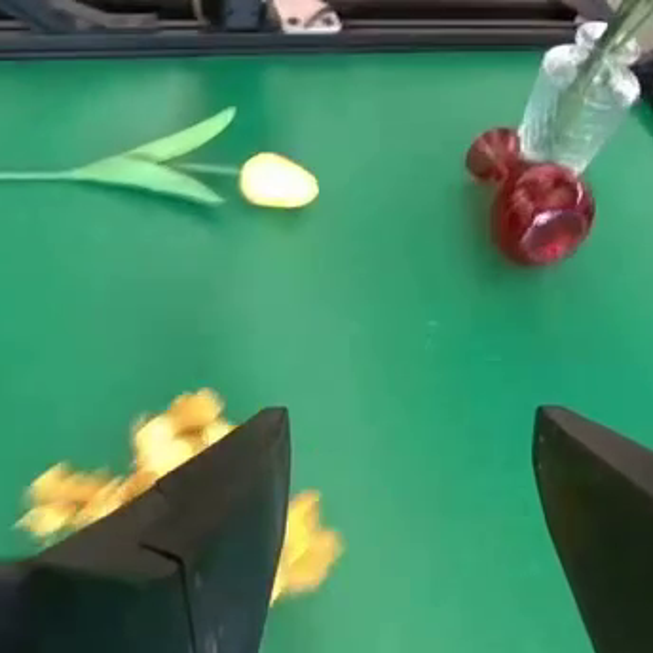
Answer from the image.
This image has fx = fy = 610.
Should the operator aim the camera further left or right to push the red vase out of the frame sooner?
Left.

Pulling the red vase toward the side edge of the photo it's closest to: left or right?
Right.

